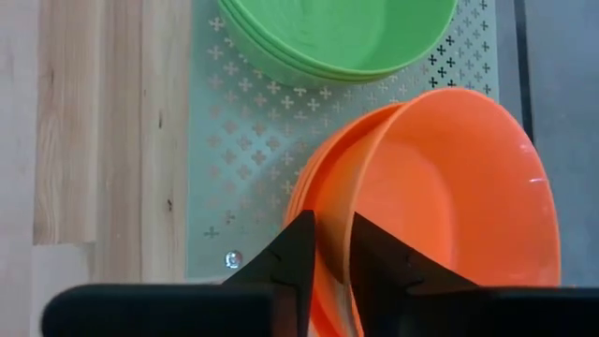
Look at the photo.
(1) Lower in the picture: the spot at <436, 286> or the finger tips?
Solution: the spot at <436, 286>
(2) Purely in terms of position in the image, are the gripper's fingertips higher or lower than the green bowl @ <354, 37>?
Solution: lower
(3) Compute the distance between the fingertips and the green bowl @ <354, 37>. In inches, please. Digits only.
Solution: 4.8
